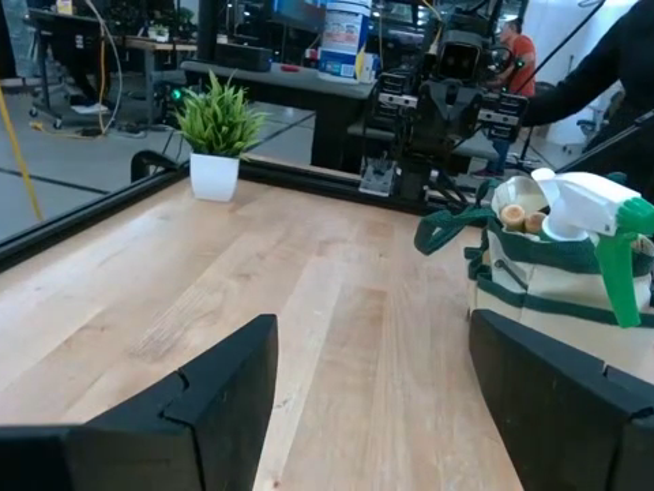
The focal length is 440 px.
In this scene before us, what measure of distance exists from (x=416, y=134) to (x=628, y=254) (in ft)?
1.616

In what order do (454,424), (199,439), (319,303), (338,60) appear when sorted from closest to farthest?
(199,439) → (454,424) → (319,303) → (338,60)

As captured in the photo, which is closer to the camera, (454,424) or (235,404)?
(235,404)

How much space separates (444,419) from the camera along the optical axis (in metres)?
0.322

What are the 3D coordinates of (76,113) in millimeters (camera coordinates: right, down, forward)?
(-2688, -1413, 4722)

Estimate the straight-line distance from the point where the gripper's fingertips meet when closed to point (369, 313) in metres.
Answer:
0.337

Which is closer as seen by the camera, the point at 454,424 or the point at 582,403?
the point at 582,403

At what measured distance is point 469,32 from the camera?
568 millimetres

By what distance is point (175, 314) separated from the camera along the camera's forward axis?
39.3 cm

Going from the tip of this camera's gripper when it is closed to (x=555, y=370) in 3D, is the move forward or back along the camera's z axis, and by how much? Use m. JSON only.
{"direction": "back", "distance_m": 0.038}

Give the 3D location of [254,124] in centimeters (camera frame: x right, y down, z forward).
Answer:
(-10.5, -17.3, 63.4)

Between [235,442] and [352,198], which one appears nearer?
[235,442]

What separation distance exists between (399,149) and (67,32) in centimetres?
523.9

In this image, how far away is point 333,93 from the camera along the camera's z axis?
1.046m

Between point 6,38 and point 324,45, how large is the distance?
5257 millimetres

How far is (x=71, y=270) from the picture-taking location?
0.429 m

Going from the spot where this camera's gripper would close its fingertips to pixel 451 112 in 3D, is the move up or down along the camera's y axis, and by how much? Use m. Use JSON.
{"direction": "up", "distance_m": 0.173}

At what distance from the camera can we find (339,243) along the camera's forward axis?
585mm

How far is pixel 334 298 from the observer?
1.499 ft

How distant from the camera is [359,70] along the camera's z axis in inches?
45.47

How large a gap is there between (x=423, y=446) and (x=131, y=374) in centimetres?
21.3

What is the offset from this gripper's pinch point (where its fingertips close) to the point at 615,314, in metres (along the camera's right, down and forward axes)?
(0.154, 0.019, 0.139)

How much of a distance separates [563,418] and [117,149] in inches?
181.08

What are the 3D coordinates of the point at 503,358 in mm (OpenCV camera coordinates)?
(35, 23, 88)

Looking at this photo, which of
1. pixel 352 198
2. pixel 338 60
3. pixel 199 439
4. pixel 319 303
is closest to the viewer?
pixel 199 439

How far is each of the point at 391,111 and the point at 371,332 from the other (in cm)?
30.4

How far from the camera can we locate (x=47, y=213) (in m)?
2.719
